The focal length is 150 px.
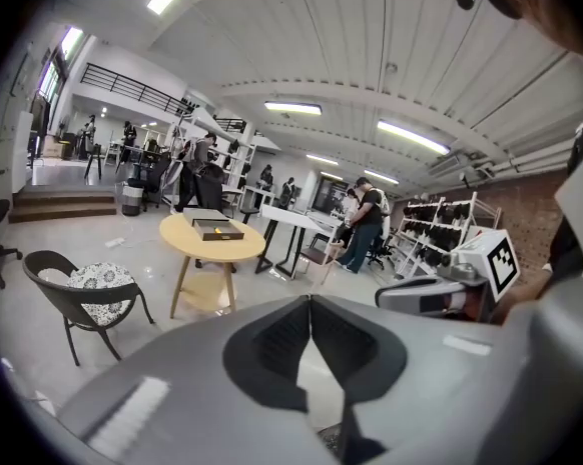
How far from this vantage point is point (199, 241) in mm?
669

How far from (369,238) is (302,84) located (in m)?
2.906

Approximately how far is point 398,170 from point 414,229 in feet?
7.683

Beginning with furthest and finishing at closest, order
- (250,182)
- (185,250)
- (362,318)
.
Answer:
(250,182) → (185,250) → (362,318)

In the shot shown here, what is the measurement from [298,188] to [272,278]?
408.8cm

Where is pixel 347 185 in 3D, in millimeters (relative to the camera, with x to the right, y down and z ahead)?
(2049, -1744, 5176)

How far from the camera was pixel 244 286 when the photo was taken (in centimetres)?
151.6

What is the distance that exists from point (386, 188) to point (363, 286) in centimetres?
485.2

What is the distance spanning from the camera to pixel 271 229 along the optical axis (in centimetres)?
172.1

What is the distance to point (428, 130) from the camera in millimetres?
1660

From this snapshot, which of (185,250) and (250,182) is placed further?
(250,182)

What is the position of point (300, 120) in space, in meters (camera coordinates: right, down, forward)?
(0.176, -2.950, 3.368)

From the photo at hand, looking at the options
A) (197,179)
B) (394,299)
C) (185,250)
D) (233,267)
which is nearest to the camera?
(394,299)

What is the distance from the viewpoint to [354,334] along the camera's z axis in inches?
2.71

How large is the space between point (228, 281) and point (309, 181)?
4.826 metres

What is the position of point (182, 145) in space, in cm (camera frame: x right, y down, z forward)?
(-214.1, -163.8, 233.7)

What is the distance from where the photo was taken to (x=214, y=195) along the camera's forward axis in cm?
124.4

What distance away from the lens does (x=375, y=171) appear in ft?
14.094

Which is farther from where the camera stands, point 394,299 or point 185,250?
point 185,250

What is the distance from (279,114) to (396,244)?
16.496 feet

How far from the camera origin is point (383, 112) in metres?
1.854

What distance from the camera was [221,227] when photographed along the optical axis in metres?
0.913

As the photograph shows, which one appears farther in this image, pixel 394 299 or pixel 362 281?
pixel 362 281
